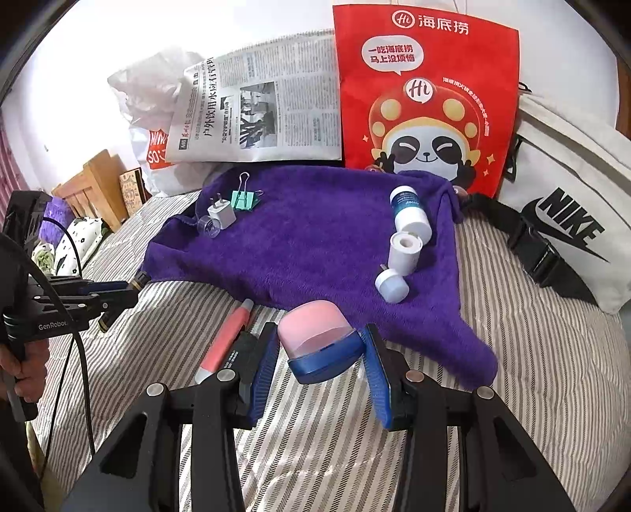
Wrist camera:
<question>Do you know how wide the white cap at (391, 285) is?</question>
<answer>Approx. 2.2 cm.</answer>
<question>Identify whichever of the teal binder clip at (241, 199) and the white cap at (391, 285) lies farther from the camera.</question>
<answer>The teal binder clip.</answer>
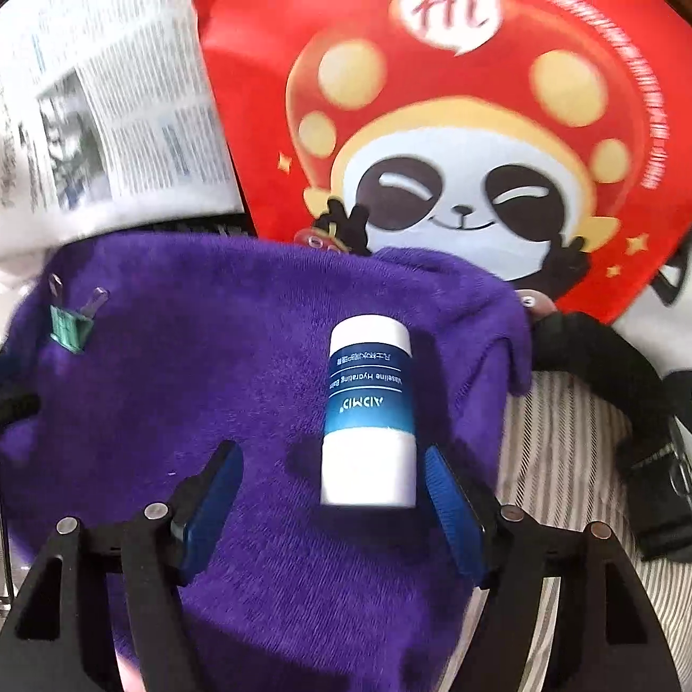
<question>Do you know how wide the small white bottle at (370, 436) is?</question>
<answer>Approx. 3.2 cm.</answer>
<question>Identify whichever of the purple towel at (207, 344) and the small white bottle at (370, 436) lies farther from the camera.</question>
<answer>The purple towel.</answer>
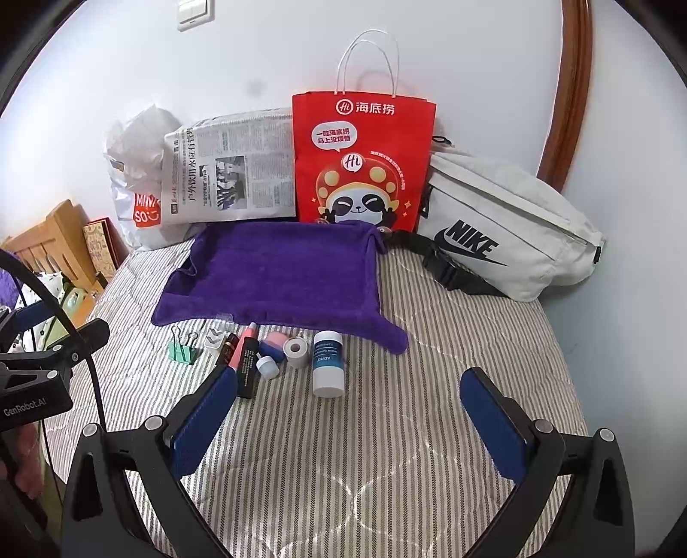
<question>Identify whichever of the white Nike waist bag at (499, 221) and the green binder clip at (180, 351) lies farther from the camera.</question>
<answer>The white Nike waist bag.</answer>
